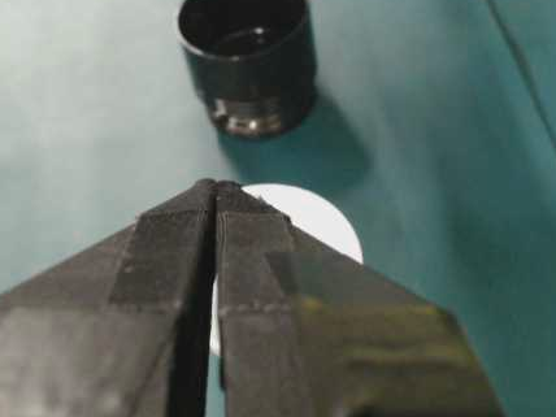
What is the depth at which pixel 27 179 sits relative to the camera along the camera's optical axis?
18.25 inches

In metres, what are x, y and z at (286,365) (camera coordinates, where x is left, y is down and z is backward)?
(-0.001, 0.012, -0.065)

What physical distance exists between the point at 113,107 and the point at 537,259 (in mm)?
259

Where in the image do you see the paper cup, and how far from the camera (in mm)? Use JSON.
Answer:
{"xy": [324, 225], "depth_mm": 339}

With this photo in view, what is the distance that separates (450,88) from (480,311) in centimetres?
14.3

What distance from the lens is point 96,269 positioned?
3.17 inches

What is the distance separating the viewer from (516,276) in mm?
380

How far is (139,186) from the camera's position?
0.447 meters

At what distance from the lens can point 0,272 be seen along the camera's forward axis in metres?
0.425

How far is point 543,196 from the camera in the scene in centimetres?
40.5

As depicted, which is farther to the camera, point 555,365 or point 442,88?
point 442,88

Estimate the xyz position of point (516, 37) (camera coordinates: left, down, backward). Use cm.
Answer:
(-13.9, -10.0, -47.6)

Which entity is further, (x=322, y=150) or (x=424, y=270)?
(x=322, y=150)

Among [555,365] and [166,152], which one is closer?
[555,365]

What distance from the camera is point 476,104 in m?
0.448

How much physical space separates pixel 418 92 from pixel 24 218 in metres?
0.231

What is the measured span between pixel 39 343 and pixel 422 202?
0.362 metres

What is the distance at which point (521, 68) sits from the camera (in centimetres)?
46.0

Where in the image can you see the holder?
(248, 52)
